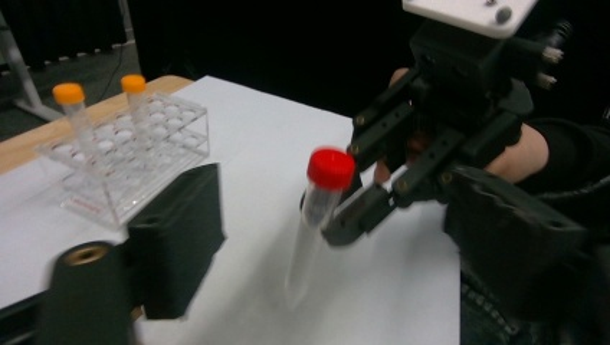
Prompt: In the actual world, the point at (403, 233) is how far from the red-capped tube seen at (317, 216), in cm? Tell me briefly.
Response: 22.9 centimeters or so.

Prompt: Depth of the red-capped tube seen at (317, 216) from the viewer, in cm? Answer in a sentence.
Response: The red-capped tube seen at (317, 216) sits about 15.9 centimeters away.

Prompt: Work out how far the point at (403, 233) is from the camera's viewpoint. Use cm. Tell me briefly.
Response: 35.6 centimeters.

